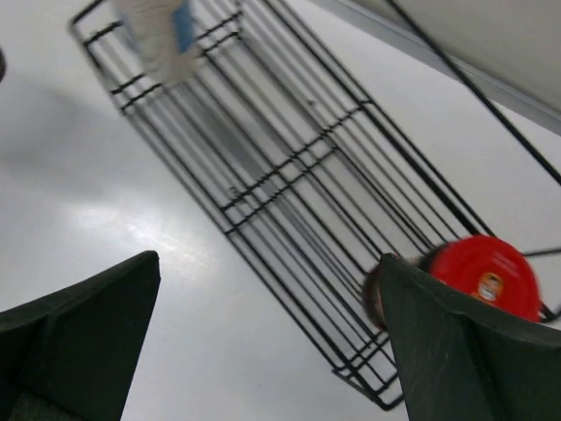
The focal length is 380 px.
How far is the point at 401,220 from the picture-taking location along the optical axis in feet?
1.660

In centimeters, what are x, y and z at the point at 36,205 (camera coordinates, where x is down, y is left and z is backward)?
(-0.6, 29.9, -46.2)

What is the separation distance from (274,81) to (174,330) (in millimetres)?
351

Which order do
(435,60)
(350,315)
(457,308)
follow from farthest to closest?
(435,60)
(350,315)
(457,308)

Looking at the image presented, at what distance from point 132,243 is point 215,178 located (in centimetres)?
13.1

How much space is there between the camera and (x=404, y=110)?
1.778 ft

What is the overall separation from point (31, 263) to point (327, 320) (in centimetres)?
36.2

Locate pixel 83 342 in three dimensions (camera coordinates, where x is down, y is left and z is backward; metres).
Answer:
(0.033, 0.050, -0.095)

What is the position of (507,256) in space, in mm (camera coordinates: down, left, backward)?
(27, -132, -219)

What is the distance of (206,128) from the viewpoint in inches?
19.90

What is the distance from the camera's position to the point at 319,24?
0.559 metres

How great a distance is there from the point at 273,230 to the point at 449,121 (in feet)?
0.987

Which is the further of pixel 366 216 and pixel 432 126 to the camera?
pixel 432 126

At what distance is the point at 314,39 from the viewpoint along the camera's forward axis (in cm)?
54.4

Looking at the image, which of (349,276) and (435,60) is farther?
(435,60)

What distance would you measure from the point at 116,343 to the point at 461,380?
0.307 ft

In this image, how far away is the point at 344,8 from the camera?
0.575 m

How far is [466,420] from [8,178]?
0.545 m

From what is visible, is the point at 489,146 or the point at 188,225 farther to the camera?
the point at 489,146

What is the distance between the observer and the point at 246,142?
50.6cm

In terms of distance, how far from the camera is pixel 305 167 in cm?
50.3

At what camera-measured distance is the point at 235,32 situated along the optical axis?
53.5cm

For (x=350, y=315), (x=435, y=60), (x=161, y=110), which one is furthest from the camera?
(x=435, y=60)
